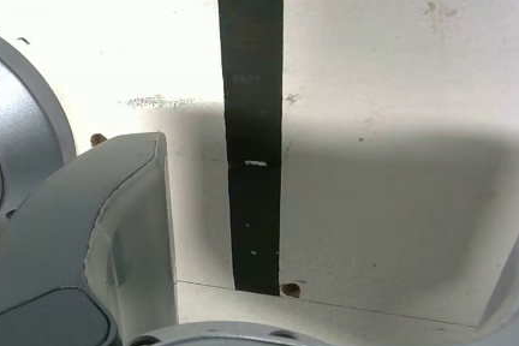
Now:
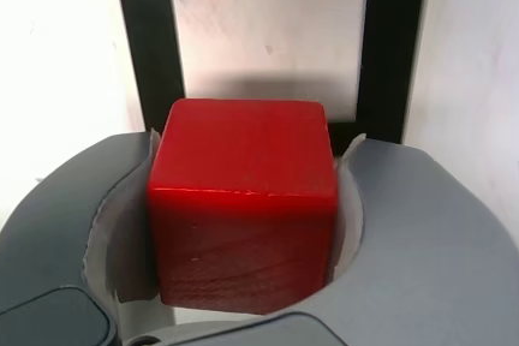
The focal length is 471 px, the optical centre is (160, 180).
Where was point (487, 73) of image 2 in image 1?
out of view
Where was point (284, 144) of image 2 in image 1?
out of view
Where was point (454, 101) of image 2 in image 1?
out of view
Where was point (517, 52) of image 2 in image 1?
out of view
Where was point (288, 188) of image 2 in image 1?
out of view
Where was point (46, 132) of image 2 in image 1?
out of view
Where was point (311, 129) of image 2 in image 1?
out of view
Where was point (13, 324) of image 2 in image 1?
on the gripper
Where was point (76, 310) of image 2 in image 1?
on the gripper
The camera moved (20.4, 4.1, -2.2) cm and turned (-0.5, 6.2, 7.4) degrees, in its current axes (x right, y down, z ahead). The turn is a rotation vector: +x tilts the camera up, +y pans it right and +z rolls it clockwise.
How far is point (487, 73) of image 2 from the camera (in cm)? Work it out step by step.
In image 1: out of view, so can't triangulate
Estimated depth: about 15.7 cm
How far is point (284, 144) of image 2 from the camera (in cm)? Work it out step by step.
In image 1: out of view, so can't triangulate
Estimated depth: about 10.8 cm
